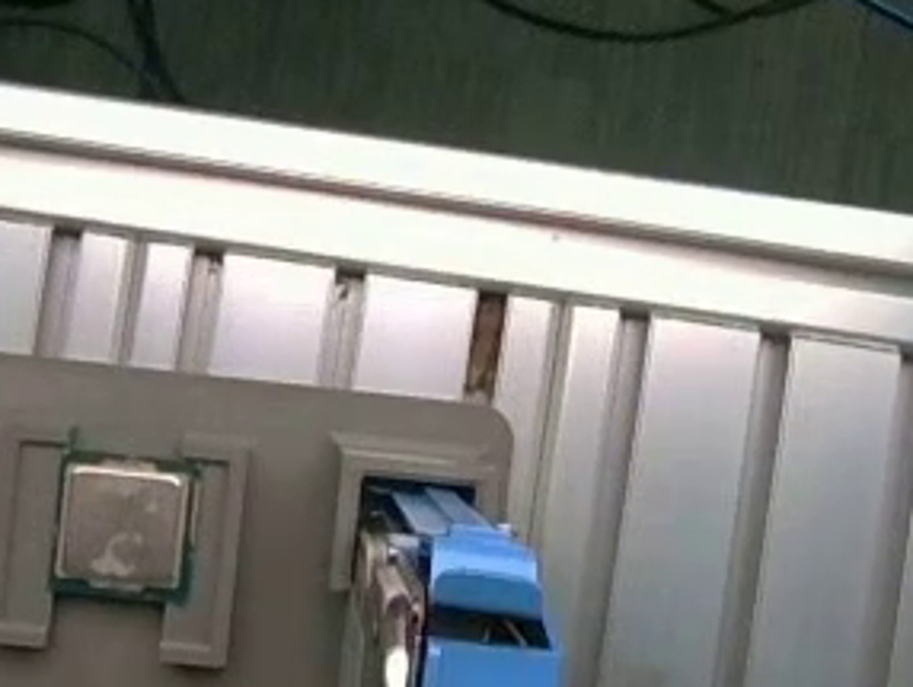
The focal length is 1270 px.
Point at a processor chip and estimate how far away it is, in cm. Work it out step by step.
Position in the image: (126, 512)
Edge pixels: (117, 592), (130, 462)
Span in the image = √((130 - 117)² + (592 - 462)²) = 131 px
True span ≈ 3.4 cm
Distance = focal length × true span / span in the image = 1270 × 3.4 / 131 = 33.0 cm
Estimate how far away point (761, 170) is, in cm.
116.3
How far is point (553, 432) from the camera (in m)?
0.348
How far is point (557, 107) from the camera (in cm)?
116.2
